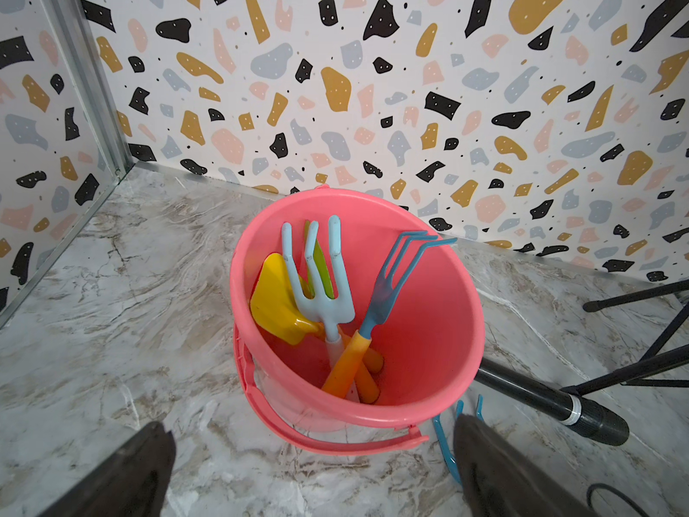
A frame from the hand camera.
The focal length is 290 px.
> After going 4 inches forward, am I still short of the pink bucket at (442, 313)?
yes
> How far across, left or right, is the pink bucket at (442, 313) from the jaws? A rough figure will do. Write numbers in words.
right by five inches
